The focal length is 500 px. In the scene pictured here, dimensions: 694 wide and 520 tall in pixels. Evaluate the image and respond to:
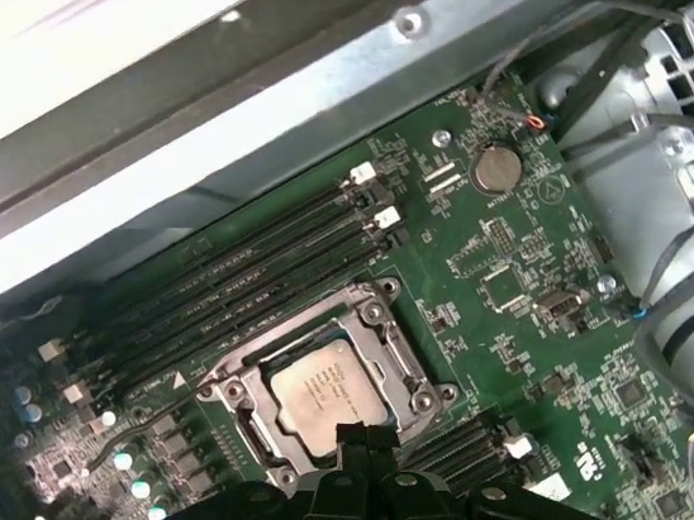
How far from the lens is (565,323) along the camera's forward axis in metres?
0.234

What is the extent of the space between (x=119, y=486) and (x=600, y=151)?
0.279 meters

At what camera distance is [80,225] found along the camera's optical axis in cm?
7.2

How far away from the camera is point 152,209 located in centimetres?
7.6

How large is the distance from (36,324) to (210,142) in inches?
7.67

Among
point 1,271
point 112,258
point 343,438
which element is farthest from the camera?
point 112,258

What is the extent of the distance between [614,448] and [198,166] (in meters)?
0.249

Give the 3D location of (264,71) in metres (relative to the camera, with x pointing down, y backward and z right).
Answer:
(-0.028, -0.072, -0.012)

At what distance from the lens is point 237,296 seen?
22.2cm

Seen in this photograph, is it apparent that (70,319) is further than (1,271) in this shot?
Yes

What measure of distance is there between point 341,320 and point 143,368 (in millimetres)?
92

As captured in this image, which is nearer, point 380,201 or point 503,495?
point 503,495

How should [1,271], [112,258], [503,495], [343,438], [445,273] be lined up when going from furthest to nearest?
[445,273], [112,258], [343,438], [503,495], [1,271]

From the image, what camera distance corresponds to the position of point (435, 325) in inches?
9.10

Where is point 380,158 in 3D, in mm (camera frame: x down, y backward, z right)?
(-45, -224, 15)

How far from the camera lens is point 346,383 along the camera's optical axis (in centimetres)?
22.3

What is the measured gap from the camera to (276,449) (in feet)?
0.736

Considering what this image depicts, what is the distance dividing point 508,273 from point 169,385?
0.164 m

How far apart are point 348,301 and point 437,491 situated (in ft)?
0.405

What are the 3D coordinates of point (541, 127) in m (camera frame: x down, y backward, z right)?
(-0.056, -0.210, 0.081)

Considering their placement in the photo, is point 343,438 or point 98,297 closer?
point 343,438

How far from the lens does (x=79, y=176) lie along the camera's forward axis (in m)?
0.072

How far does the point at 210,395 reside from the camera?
0.228m
